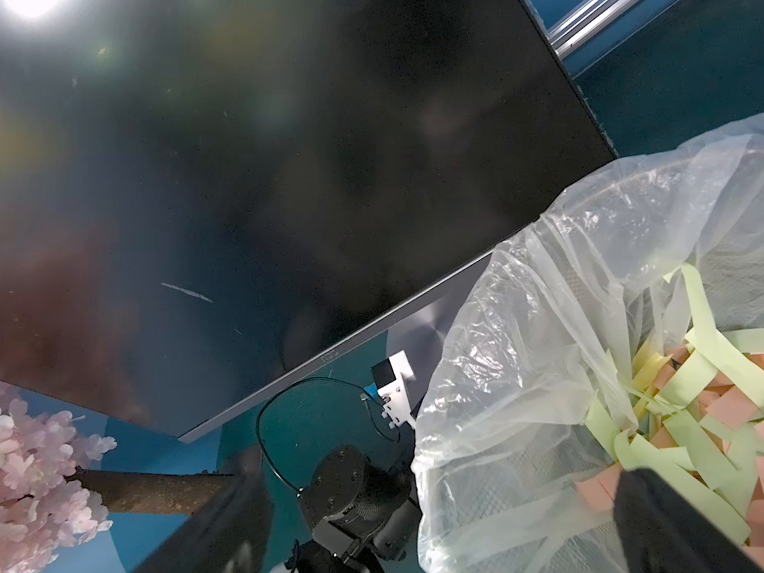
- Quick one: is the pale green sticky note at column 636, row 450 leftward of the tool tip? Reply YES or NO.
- NO
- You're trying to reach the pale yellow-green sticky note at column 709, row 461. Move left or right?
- Right, as far as I can tell.
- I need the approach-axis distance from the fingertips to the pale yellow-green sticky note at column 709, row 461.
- About 12.6 cm along the axis.
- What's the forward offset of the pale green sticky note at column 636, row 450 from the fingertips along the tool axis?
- Roughly 14.5 cm ahead of the tips.
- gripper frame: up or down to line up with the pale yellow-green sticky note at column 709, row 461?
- You'd move down.
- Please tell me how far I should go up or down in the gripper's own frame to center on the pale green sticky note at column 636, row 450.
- Go 15.0 cm down.
